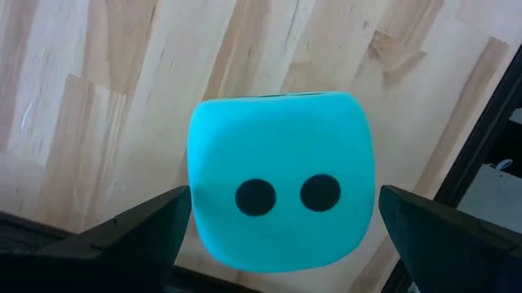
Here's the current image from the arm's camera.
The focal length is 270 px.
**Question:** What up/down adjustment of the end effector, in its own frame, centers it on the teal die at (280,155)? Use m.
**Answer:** up by 0.02m

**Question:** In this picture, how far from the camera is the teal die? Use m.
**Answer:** 0.10m

